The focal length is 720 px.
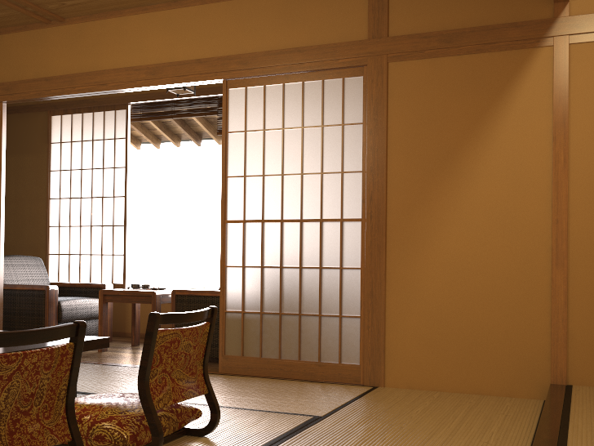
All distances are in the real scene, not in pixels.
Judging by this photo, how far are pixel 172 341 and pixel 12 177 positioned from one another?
5.59m

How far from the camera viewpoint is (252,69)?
472 cm

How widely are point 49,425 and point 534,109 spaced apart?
3113 mm

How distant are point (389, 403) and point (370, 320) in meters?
0.66

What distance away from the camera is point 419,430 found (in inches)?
125

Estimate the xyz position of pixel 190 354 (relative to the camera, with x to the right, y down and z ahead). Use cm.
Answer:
(-42, 52, 282)

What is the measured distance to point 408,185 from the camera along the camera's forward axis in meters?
4.32

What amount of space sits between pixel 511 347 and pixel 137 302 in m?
2.91

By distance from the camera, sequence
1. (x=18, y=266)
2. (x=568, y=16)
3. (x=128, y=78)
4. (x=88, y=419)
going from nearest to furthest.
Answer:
1. (x=88, y=419)
2. (x=568, y=16)
3. (x=128, y=78)
4. (x=18, y=266)

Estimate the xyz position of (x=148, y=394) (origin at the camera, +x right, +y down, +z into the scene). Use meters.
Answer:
(-0.53, 0.62, 2.57)

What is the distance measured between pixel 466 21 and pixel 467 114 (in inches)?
21.1

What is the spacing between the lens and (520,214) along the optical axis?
4.08m

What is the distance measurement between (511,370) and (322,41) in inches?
89.1

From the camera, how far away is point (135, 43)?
16.6 ft

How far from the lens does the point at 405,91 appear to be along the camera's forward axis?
4354 millimetres

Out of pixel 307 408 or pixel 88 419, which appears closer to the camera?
pixel 88 419

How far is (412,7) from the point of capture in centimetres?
437

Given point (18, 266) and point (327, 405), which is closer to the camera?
point (327, 405)

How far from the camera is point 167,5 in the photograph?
499 cm

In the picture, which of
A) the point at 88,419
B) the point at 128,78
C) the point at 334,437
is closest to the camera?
the point at 88,419

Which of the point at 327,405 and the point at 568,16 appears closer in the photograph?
the point at 327,405

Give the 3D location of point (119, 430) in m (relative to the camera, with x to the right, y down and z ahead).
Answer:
(-0.64, 0.75, 2.58)

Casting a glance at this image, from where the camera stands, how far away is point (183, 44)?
4.93 meters
